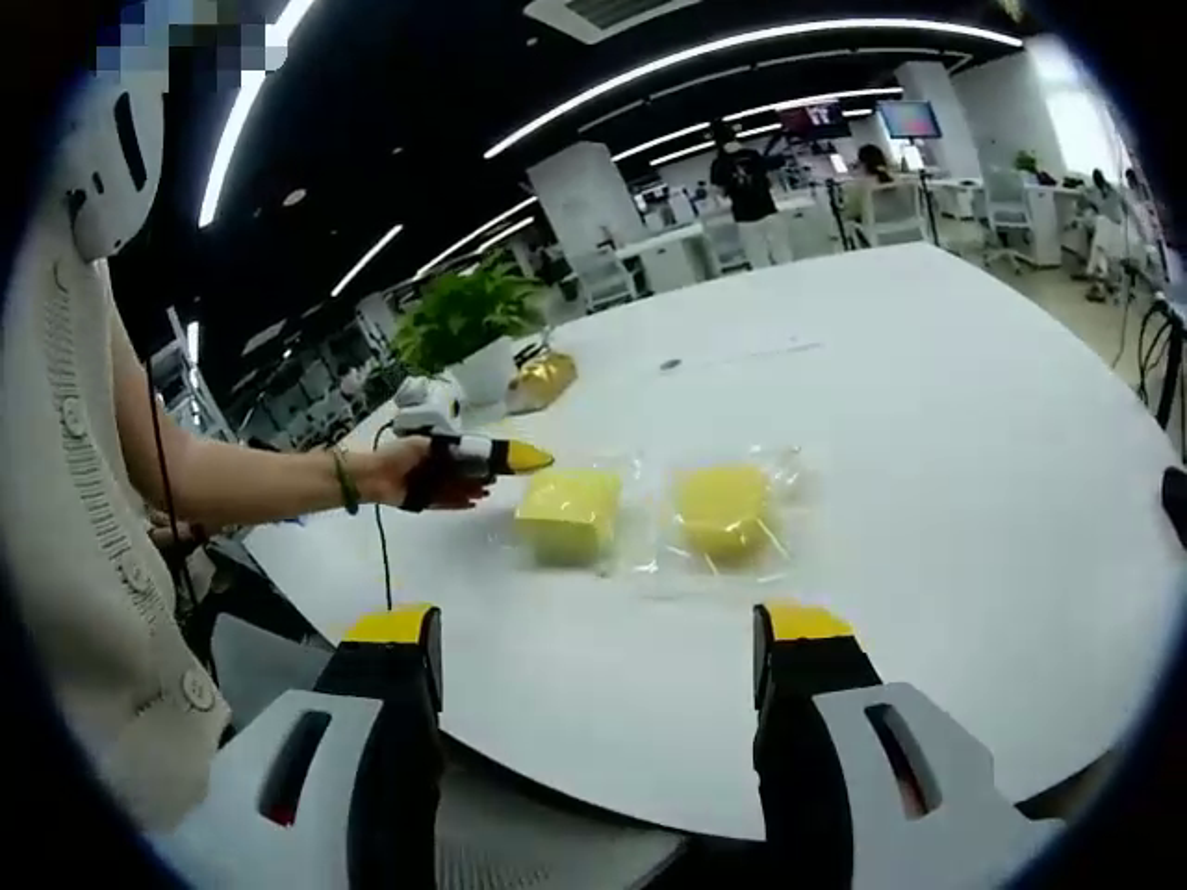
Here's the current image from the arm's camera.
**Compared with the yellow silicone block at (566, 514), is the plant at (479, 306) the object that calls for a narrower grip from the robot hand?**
no

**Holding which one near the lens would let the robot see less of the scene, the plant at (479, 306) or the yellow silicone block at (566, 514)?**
the plant

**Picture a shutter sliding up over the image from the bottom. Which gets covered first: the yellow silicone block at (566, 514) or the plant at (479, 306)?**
the yellow silicone block

